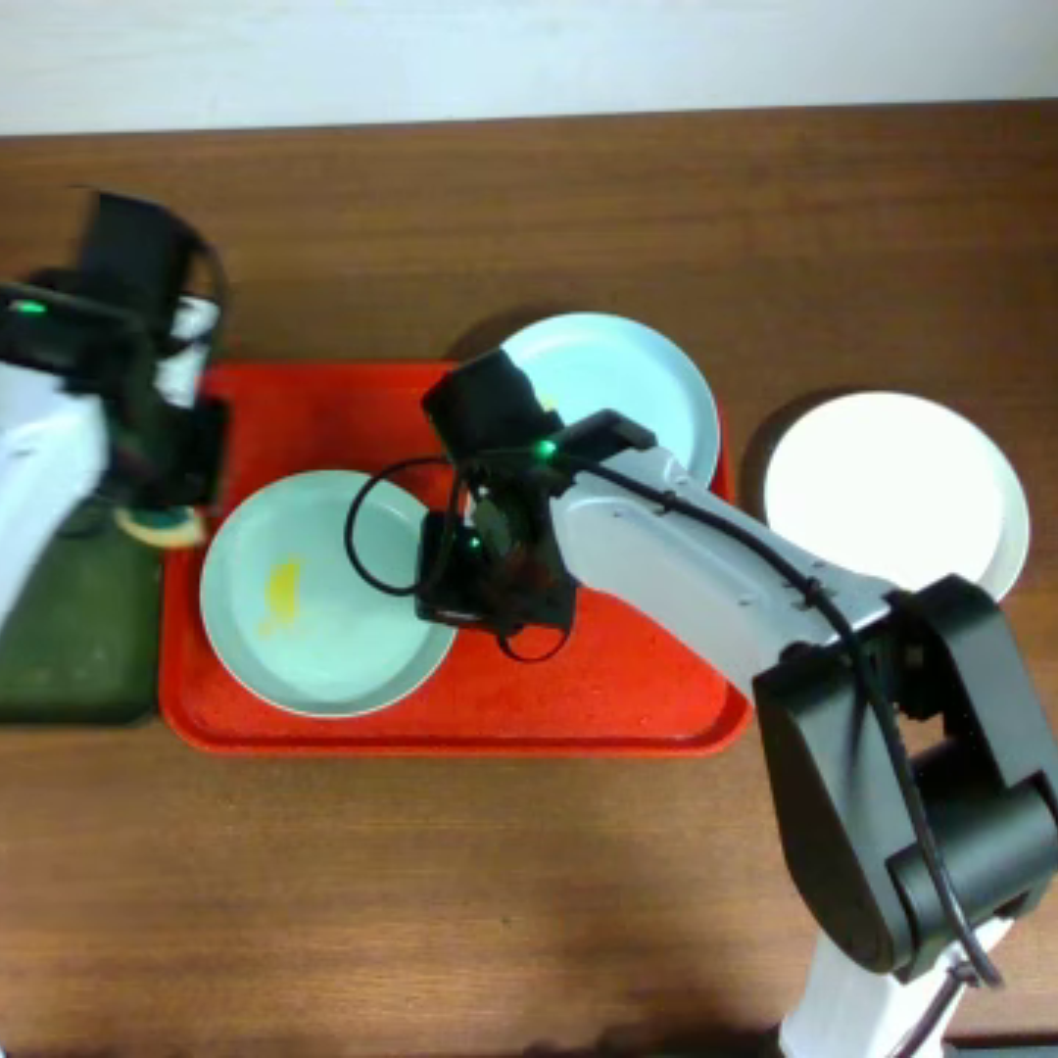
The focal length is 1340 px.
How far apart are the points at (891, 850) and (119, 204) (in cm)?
44.2
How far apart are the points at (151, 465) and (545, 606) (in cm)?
27.2
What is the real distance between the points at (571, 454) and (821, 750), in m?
0.233
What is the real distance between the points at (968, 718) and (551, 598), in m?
0.341
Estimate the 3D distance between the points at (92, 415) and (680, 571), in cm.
25.6
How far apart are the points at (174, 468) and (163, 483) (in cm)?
1.1
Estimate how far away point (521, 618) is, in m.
0.831
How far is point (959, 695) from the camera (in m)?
0.516
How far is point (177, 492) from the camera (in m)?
0.750
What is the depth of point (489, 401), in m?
0.738
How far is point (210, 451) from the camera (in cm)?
75.3
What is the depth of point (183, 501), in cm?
74.9
